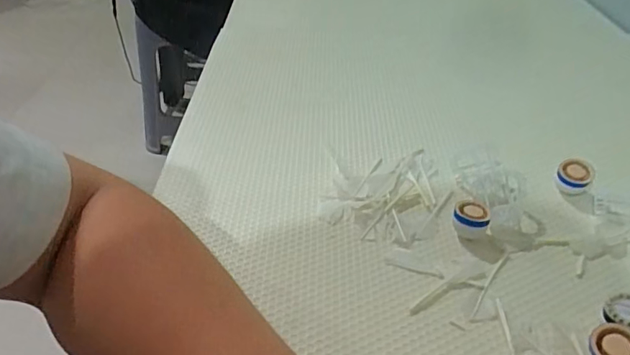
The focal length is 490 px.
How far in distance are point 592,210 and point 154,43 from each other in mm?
1311

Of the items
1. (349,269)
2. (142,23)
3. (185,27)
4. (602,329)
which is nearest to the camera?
(602,329)

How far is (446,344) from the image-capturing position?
30.7cm

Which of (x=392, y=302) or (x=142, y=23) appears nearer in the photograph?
(x=392, y=302)

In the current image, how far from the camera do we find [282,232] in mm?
387

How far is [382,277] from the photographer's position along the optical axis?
349mm

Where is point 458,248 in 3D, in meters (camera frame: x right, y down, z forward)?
(0.108, 0.053, 0.370)

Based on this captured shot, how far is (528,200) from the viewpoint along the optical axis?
409mm

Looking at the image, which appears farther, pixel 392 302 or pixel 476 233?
pixel 476 233

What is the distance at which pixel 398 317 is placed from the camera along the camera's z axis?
1.057 feet

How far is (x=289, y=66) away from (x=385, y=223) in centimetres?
41.6

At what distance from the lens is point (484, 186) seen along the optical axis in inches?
16.34

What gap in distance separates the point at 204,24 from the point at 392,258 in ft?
3.30

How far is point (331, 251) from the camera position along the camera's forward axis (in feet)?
1.21

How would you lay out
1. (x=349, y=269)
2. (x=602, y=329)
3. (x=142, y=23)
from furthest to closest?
1. (x=142, y=23)
2. (x=349, y=269)
3. (x=602, y=329)

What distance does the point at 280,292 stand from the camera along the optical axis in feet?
1.12

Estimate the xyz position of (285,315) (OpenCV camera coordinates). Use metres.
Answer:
(-0.020, 0.093, 0.325)

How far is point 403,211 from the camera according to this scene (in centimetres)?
40.1

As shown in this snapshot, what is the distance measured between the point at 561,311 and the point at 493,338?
0.178 feet

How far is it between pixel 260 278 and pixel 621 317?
0.23 meters

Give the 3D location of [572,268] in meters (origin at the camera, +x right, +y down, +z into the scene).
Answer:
(0.185, 0.065, 0.355)

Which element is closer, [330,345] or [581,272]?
[330,345]

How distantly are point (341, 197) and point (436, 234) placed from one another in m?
0.08
